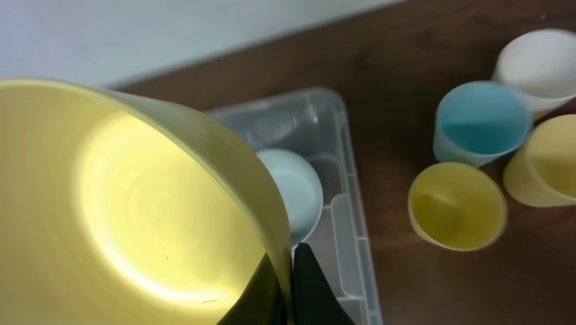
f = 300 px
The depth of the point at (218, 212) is 0.128 m.
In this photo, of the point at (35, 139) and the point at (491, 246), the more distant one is the point at (491, 246).
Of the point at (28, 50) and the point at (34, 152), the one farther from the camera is the point at (28, 50).
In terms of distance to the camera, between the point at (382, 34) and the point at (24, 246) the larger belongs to the point at (382, 34).
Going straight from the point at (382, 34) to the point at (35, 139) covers 0.438 m.
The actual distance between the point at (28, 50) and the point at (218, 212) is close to 0.532 m.
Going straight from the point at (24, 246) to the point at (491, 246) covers 0.379 m.
